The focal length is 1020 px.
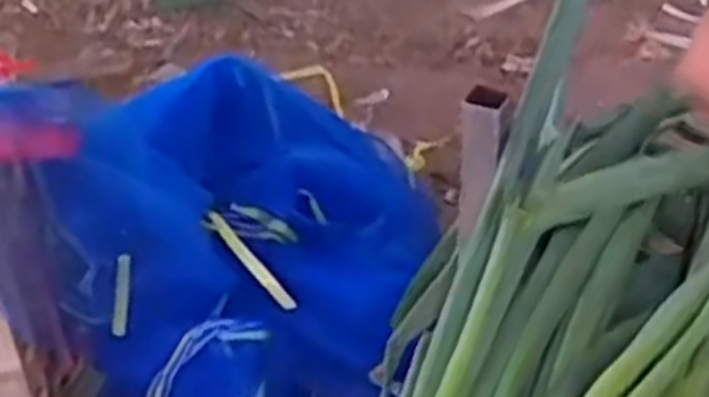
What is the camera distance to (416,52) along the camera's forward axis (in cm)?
166.5

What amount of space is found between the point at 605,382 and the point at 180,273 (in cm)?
58.4

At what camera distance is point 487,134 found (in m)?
0.64

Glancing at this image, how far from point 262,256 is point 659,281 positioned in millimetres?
519

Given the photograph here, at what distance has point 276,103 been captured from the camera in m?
1.21

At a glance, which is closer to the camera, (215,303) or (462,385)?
(462,385)

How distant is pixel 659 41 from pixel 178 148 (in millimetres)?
976

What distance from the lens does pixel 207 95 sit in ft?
3.70

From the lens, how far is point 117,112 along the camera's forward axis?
98.3cm

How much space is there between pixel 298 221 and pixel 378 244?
0.291 feet

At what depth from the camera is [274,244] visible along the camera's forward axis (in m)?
1.05

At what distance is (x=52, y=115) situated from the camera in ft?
3.06

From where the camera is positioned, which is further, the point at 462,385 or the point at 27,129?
the point at 27,129

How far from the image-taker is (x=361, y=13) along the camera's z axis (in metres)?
1.73

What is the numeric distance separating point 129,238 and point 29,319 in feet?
0.42

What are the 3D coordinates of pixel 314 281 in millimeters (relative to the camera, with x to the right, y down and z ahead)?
(-41, 83, 1022)

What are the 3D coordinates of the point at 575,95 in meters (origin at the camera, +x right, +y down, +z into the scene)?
(0.337, -0.158, 1.562)

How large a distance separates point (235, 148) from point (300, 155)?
86 millimetres

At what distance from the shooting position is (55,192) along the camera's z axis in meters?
1.03

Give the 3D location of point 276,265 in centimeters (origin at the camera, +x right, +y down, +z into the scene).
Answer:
(-7.9, 6.8, 103.1)
